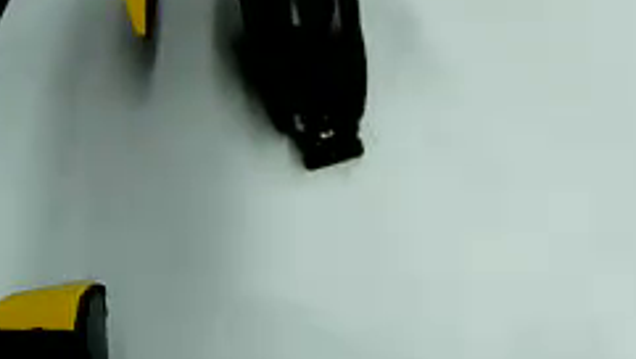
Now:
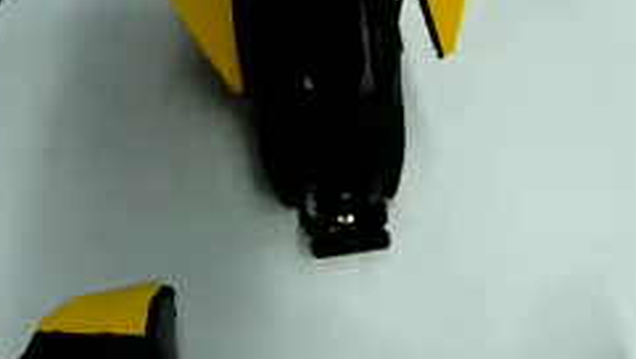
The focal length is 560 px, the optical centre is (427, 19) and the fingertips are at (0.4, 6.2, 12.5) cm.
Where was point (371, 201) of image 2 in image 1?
[347, 122]
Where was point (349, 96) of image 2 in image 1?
[323, 34]
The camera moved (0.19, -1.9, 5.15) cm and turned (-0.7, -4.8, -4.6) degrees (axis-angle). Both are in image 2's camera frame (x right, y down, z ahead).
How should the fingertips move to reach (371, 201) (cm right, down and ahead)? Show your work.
Match in image 1: (347, 122)
Lens distortion: small
With the camera's turn undone = (347, 122) rotated by (0.7, 4.8, 4.6) degrees = (387, 109)
Parallax in y = 109 - 201 = -92 px
Pixels from centre = 109 - 19 = 90 px
Depth = (focal length × move down - pixels from centre × move ahead) / parallax = (560 × (-1.9) - 90 × 5.15) / (-92) = (-1064 - 463.5) / (-92) = -1527.5 / (-92) = 16.6 cm
Right of the camera ≈ -1.7 cm
Down from the camera ≈ 5.6 cm
From the fingertips = (right, down, depth) - fingertips = (-1.7, 5.6, 16.6) - (0.4, 6.2, 12.5) = (-2.1, -0.6, 4.1) cm
Between the fingers? no
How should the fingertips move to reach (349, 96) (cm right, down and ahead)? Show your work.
Match in image 1: (323, 34)
Lens distortion: small
With the camera's turn undone = (323, 34) rotated by (0.7, 4.8, 4.6) degrees = (370, 21)
Parallax in y = 21 - 96 = -75 px
Pixels from centre = 21 - 19 = 2 px
Depth = (focal length × move down - pixels from centre × move ahead) / parallax = (560 × (-1.9) - 2 × 5.15) / (-75) = (-1064 - 10.3) / (-75) = -1074.3 / (-75) = 14.3 cm
Right of the camera = (x - centre x) × depth / focal length = (349 - 427) × 14.3 / 560 = -2.0 cm
Down from the camera = (y - centre y) × depth / focal length = (96 - 19) × 14.3 / 560 = 2.0 cm
From the fingertips = (right, down, depth) - fingertips = (-2.0, 2.0, 14.3) - (0.4, 6.2, 12.5) = (-2.4, -4.2, 1.8) cm
Between the fingers? no
